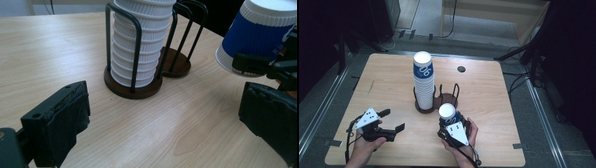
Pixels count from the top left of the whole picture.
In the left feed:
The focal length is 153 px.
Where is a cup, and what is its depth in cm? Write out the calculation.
Pixel: (256, 36)
Opposite edges: (234, 19), (280, 45)
Size in pixels = sqrt((280 - 234)^2 + (45 - 19)^2) = 53 px
Actual size ≈ 6.3 cm
Depth = focal length * actual size / size in pixels = 153 * 6.3 / 53 = 18.2 cm
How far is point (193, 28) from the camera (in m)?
0.567
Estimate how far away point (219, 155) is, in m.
0.205
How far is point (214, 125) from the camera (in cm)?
24.1
